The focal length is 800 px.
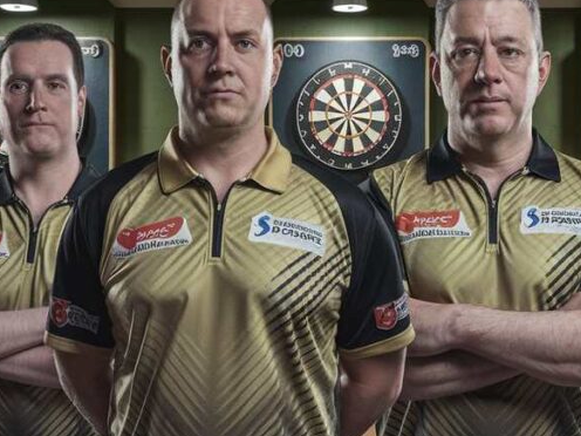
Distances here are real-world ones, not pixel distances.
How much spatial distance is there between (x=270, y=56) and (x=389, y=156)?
507cm

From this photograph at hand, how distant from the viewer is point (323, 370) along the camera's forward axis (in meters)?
1.36

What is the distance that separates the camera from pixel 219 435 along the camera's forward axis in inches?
51.9

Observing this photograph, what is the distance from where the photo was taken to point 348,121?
6.39 metres

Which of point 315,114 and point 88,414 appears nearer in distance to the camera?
point 88,414

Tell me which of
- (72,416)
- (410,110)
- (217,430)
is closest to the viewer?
(217,430)

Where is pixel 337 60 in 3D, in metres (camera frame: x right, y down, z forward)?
(0.39, -1.27, 6.44)

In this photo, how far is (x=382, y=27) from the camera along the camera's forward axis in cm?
648

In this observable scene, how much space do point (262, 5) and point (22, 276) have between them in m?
0.89

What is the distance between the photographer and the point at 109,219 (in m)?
1.42

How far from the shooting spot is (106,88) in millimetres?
6501

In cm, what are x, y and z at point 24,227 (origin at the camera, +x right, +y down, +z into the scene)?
(-61, 2, 189)

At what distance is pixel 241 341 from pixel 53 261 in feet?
2.40

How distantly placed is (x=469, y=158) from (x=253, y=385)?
0.64 m

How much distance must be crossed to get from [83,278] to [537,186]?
2.86ft

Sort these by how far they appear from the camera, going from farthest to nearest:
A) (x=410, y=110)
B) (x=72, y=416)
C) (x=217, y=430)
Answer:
(x=410, y=110), (x=72, y=416), (x=217, y=430)

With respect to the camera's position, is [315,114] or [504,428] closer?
[504,428]

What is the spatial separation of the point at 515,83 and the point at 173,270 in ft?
2.31

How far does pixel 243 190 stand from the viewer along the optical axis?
1.41 meters

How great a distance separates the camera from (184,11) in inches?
53.6

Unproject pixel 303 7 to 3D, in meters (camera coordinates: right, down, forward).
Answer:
(0.11, -1.73, 6.57)

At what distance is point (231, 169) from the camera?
1.43m
